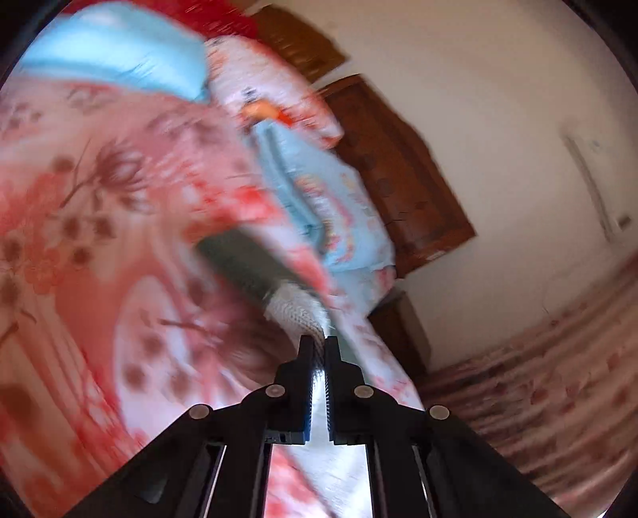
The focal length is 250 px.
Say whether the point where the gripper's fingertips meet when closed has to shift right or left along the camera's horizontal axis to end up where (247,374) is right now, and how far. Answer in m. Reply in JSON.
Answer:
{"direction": "left", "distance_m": 0.040}

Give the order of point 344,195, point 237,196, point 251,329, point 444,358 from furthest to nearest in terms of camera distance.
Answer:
point 444,358 > point 344,195 > point 237,196 > point 251,329

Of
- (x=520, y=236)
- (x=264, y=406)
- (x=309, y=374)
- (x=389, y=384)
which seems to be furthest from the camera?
(x=520, y=236)

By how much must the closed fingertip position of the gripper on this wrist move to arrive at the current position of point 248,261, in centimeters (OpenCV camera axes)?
(-4.3, -4.5, 2.1)

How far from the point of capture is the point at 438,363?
1553mm

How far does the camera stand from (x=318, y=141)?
0.837 metres

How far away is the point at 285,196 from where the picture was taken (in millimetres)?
579

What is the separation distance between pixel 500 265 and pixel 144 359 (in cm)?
175.6

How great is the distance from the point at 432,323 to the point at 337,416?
1703 mm

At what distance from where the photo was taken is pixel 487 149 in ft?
3.902

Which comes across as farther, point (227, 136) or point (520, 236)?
point (520, 236)

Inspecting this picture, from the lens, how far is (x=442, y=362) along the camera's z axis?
153.4 cm

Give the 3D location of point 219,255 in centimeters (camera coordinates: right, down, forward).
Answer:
(-6.2, -1.4, 14.7)

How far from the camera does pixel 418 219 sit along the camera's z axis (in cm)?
139.4

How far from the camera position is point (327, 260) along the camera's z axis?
1.947 feet

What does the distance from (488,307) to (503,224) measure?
1.869 ft

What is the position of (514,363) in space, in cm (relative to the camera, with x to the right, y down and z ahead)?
(111.6, 48.9, 98.9)

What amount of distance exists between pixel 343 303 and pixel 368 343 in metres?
0.058

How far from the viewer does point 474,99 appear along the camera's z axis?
1126 millimetres

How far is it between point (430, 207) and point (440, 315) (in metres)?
0.725

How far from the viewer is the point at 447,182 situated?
136.3cm

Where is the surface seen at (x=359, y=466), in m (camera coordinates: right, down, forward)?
(0.036, 0.160, 0.161)

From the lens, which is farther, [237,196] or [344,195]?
[344,195]

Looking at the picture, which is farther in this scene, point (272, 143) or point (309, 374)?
point (272, 143)

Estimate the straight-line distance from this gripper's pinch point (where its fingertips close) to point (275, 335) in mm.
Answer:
42

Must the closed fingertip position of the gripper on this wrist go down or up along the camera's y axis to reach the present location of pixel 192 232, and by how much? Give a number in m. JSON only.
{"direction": "up", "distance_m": 0.064}

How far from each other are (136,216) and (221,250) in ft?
0.199
